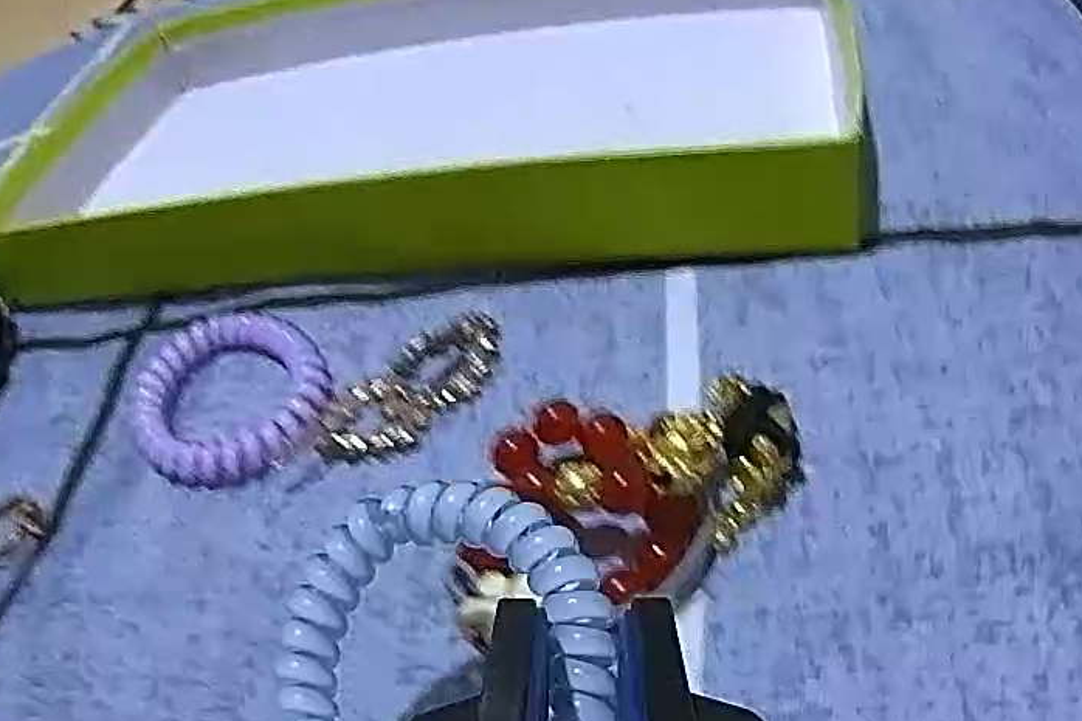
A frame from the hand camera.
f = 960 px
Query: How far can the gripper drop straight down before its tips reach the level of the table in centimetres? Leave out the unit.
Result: 3.2
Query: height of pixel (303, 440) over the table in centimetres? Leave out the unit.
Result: 0.0
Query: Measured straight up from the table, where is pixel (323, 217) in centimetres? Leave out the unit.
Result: 2.2
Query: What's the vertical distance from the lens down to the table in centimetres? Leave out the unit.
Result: 14.8
